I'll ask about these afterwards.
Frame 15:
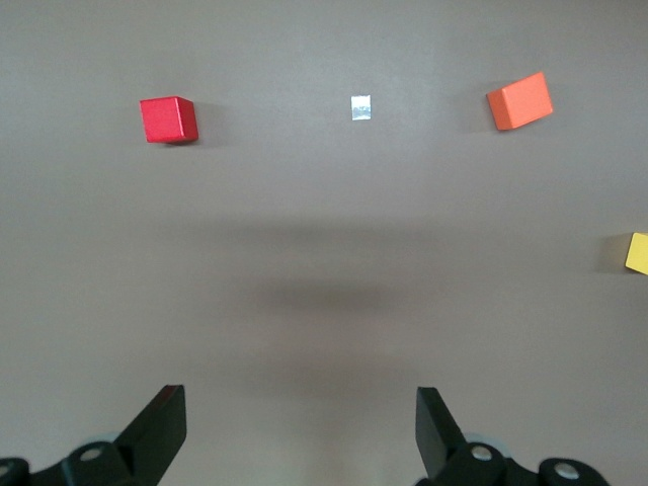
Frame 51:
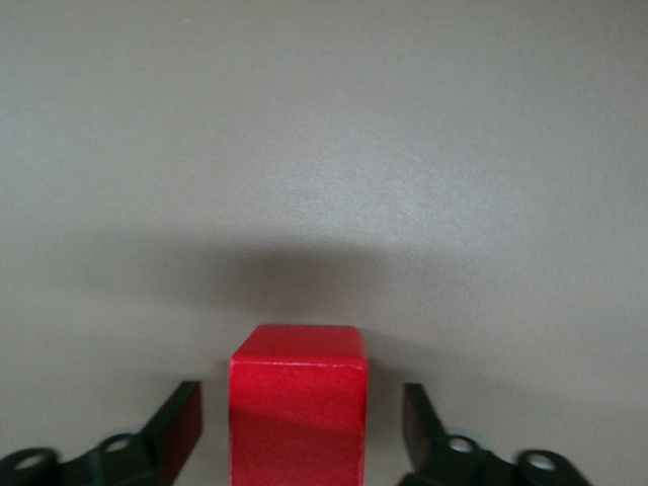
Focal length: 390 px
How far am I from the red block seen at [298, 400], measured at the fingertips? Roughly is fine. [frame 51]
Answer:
1 inch from the fingertips.
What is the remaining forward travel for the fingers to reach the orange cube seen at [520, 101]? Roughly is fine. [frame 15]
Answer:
12 inches in the pointing direction.
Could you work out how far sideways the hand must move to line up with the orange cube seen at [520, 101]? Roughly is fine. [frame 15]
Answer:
9 inches to the right.
